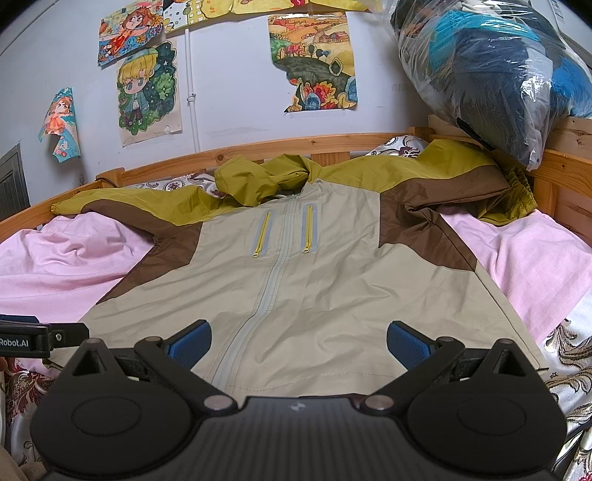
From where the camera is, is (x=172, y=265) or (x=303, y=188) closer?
(x=172, y=265)

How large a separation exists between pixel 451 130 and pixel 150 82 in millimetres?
995

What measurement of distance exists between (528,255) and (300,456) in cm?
32.2

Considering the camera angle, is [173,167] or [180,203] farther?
[173,167]

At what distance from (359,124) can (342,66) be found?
0.689 ft

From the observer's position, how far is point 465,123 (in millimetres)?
411

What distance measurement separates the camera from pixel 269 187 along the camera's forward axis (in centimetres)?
64.4

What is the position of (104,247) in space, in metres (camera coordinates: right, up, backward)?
(-0.403, 0.014, -0.459)

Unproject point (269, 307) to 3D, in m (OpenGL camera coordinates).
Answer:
(-0.036, -0.066, -0.335)

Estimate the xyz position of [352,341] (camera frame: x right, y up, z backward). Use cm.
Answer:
(4.6, -7.5, -22.2)

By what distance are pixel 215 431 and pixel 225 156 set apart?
0.838 m

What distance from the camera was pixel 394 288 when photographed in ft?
0.975

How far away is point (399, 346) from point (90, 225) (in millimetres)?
614

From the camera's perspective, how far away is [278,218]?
567mm

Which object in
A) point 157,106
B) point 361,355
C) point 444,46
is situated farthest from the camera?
point 157,106

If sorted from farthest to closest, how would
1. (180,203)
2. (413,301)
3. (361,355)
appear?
(180,203), (413,301), (361,355)

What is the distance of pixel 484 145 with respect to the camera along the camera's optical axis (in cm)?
40.1

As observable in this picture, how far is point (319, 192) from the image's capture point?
0.622 metres

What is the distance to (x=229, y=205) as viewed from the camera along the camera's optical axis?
0.672 meters

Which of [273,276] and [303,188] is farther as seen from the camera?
[303,188]

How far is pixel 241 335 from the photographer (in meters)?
0.268

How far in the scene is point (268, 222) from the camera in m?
0.558

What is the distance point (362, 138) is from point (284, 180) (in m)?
0.302
